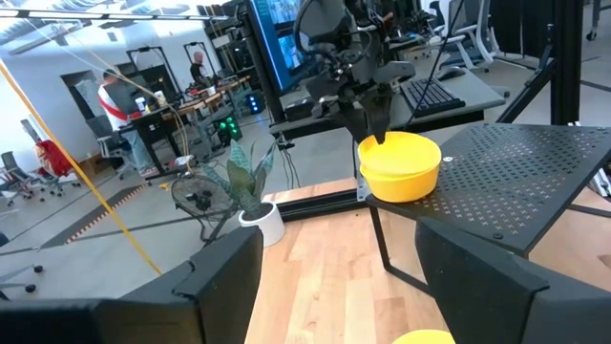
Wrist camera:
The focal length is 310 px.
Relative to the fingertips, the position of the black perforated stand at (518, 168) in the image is higher.
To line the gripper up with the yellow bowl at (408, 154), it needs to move 13.8cm right.
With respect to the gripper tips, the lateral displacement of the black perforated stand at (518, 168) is 28.7cm right.
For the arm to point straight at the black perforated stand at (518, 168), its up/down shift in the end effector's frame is 8.4cm down.
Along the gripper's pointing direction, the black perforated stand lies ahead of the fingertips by 31.5cm.
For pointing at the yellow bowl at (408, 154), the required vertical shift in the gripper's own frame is down.
